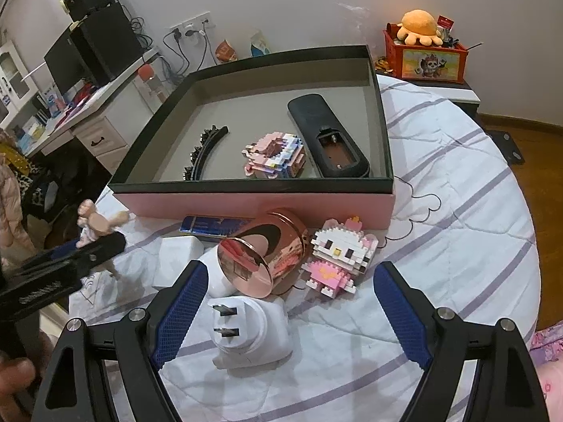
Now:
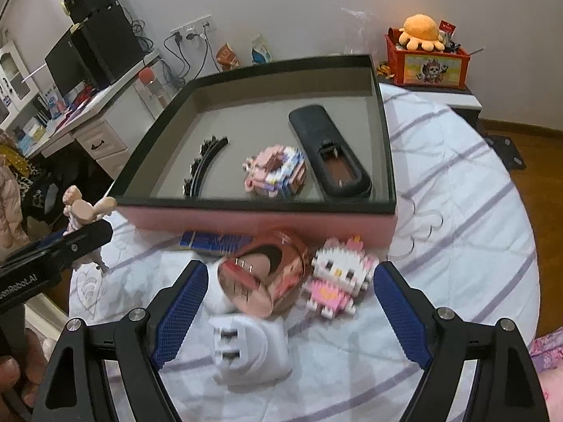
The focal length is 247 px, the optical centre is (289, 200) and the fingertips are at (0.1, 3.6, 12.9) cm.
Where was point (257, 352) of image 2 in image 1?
[257, 331]
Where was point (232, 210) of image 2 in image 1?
[231, 193]
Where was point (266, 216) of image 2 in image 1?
[266, 198]
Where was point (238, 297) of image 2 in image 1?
[238, 278]
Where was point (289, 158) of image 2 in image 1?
[288, 144]
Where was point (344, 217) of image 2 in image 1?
[342, 197]
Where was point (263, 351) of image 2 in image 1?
[262, 330]
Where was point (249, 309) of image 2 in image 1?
[249, 290]
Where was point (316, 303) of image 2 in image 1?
[316, 283]
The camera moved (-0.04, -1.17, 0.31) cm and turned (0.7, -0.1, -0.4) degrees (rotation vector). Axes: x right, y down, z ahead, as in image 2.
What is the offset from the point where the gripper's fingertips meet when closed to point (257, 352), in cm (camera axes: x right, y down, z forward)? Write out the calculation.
Match in image 1: (257, 331)
Lens distortion: too large to triangulate
Depth: about 12.1 cm
Right of the camera: about -1.8 cm
Down from the camera: about 8.7 cm
Offset = (right, down, depth) - fingertips = (-1.8, 8.7, 12.1) - (0.1, 3.6, 12.9) = (-1.9, 5.1, -0.8) cm
Is that point where the fingertips would close? no
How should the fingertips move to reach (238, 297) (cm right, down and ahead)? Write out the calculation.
Match in image 1: (238, 278)
Lens distortion: too large to triangulate
Depth: about 15.4 cm
Right of the camera: about -3.4 cm
Down from the camera: about 6.5 cm
Offset = (right, down, depth) - fingertips = (-3.4, 6.5, 15.4) - (0.1, 3.6, 12.9) = (-3.5, 2.9, 2.5) cm
Is that point where the fingertips would close? no
